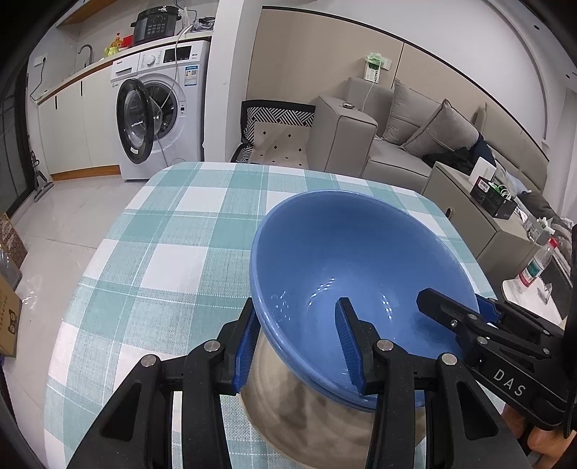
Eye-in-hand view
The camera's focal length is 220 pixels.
(1) Distance of the washing machine from the lens? A rough figure will do. (Use "null" if it's out of view.)
Solution: Roughly 77 cm.
(2) Give me the range from the camera to point column 311, row 136. A rough figure will do.
Solution: It's 144 cm away.
(3) is there a grey sofa here
Answer yes or no.
Solution: Yes
(4) is the blue bowl located at column 353, row 260 more distant from the lens than point column 182, row 127
Answer yes or no. (Use "null" if it's out of view.)
Solution: No
